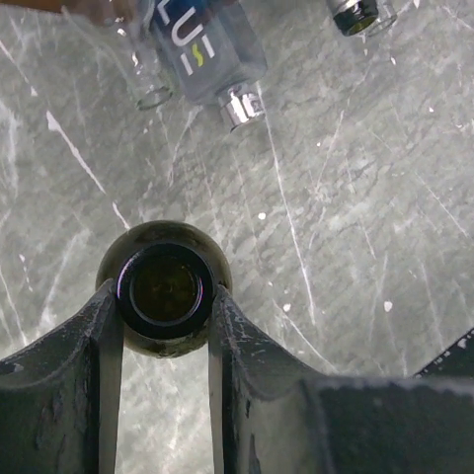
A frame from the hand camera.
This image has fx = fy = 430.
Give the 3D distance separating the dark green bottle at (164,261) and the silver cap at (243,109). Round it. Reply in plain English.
It's about 25 cm.
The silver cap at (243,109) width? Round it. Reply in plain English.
3 cm
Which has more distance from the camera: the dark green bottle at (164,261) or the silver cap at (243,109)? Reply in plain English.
The silver cap is more distant.
